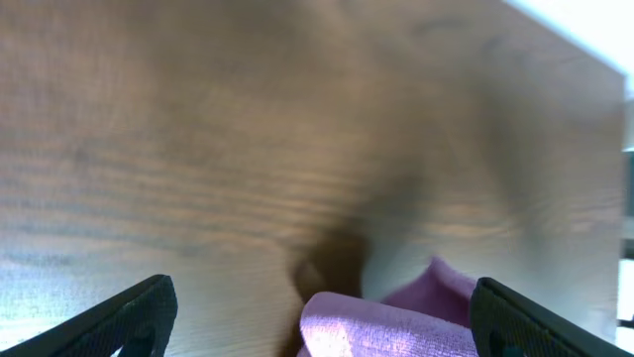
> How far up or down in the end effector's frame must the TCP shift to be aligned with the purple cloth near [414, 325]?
Move 95 mm down.
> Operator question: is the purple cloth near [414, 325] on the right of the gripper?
yep
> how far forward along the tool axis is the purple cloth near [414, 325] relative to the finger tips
Around 66 mm forward.
